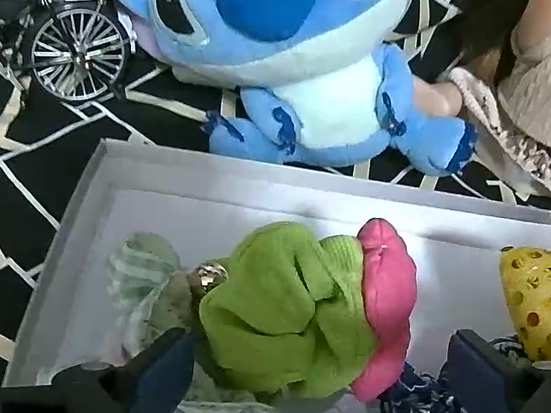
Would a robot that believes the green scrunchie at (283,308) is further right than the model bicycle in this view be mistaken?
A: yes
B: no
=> B
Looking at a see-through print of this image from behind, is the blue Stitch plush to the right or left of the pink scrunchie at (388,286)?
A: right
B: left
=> A
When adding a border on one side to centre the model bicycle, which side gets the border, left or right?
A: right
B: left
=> B
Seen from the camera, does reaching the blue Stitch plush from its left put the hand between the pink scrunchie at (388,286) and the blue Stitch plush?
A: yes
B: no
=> B
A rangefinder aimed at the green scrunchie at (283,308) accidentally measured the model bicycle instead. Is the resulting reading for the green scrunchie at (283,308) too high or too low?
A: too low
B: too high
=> B
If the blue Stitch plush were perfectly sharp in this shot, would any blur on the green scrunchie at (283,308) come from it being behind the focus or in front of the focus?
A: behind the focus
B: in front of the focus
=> B
